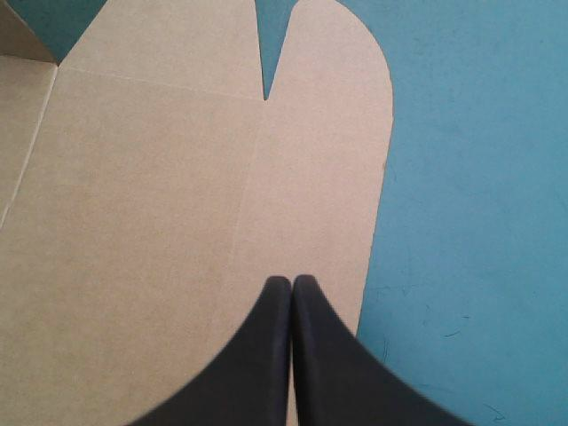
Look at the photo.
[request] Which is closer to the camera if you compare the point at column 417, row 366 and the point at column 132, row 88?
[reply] point at column 417, row 366
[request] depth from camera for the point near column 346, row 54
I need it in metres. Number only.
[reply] 0.353
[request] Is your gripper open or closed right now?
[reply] Closed, fingers together
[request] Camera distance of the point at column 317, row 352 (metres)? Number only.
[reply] 0.081
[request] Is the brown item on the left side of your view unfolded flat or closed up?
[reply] Mostly unfolded flat
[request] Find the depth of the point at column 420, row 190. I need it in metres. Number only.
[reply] 0.324
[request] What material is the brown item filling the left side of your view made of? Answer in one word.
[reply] Cardboard
